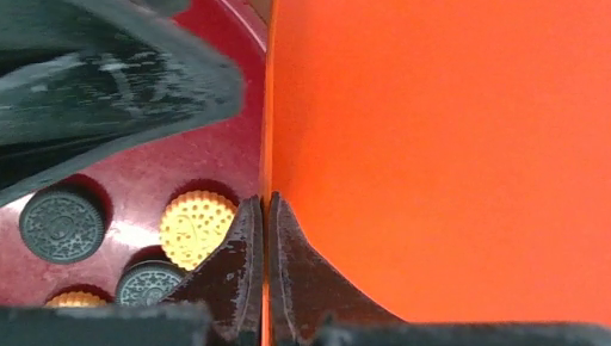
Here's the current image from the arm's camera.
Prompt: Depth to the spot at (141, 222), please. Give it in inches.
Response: Roughly 11.4 in.

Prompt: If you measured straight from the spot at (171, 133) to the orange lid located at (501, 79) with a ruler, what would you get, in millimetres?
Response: Somewhere around 127 mm.

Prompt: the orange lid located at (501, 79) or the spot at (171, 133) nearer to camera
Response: The spot at (171, 133) is closer.

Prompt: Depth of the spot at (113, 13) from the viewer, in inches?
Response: Depth: 3.4 in.

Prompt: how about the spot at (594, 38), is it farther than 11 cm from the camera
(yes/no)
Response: yes

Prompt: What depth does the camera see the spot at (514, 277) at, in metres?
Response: It's roughly 0.209 m from the lens.

